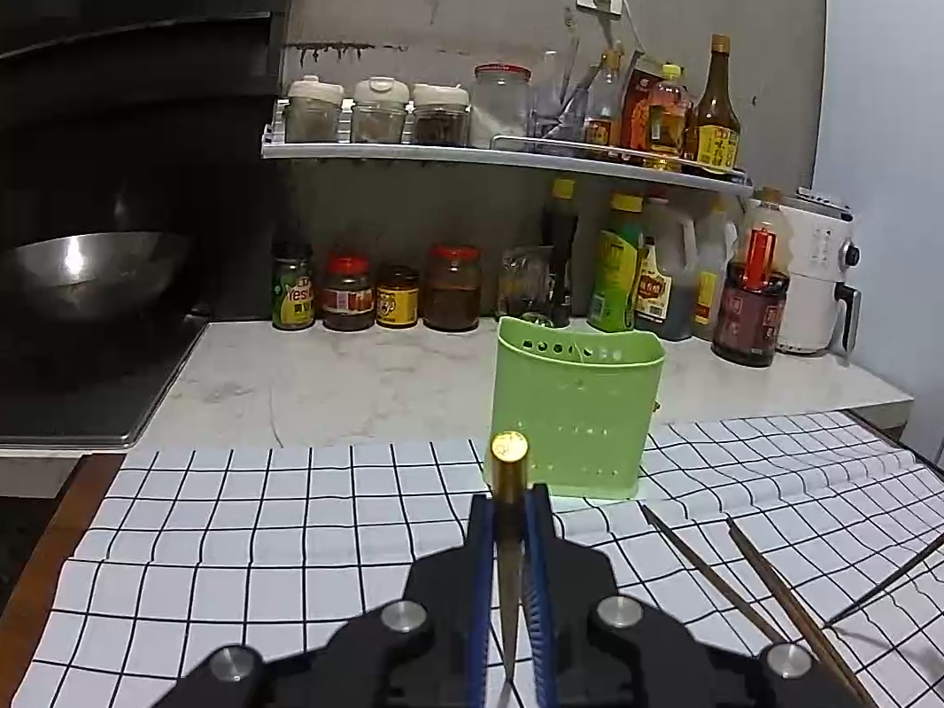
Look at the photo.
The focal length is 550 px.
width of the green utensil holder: 0.132 metres.
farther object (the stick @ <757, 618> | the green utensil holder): The green utensil holder.
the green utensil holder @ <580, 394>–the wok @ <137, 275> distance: 0.537 metres.
